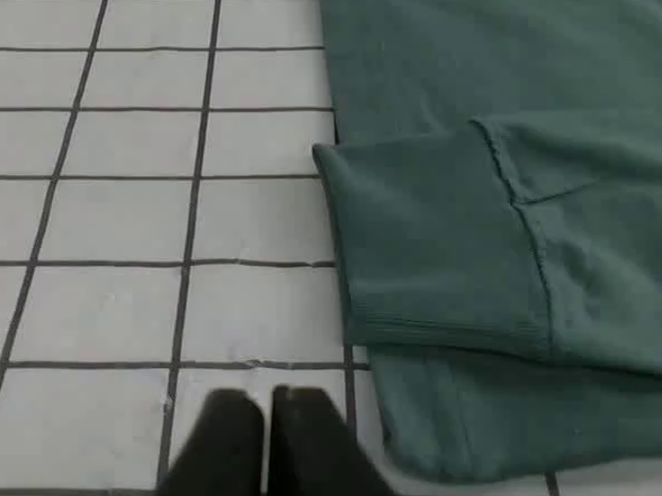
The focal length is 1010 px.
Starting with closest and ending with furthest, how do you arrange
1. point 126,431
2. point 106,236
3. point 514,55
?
point 126,431 < point 106,236 < point 514,55

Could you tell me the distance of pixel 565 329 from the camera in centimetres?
29.4

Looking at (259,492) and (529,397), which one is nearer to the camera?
(259,492)

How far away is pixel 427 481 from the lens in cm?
25.9

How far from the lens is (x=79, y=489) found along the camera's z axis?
25.4cm

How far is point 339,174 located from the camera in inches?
13.14

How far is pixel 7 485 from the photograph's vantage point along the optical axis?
0.253 metres

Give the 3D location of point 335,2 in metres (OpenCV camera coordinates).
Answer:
(0.002, -0.102, 0.419)

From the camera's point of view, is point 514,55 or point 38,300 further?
point 514,55

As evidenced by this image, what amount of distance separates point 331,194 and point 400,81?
0.243 feet

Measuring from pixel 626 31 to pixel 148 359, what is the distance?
237mm

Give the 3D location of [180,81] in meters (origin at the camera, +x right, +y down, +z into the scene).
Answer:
(-0.057, -0.063, 0.378)

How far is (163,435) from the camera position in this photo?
0.266 metres

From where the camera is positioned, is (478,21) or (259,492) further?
(478,21)

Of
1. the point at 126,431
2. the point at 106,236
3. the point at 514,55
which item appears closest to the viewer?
the point at 126,431

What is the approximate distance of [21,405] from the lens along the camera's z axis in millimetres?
271

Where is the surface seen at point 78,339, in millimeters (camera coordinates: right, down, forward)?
(-73, 26, 288)

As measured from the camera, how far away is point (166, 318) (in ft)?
0.967

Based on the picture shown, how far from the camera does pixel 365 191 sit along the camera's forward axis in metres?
0.329

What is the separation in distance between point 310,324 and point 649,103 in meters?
0.162

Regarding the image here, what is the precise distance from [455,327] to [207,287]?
74 millimetres

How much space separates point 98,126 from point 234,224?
73mm

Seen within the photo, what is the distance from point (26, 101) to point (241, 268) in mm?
120
